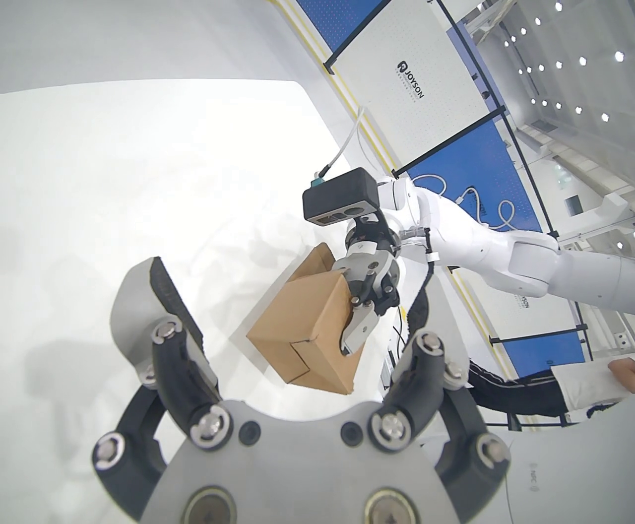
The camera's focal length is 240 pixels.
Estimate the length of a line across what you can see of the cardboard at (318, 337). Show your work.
Real size ≈ 10.9 cm
Edges: (284, 380), (351, 296)
Apparent size = √((351 − 284)² + (380 − 296)²) = 107 px
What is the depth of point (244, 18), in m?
1.763
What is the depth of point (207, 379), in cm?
7.9
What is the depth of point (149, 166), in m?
0.258
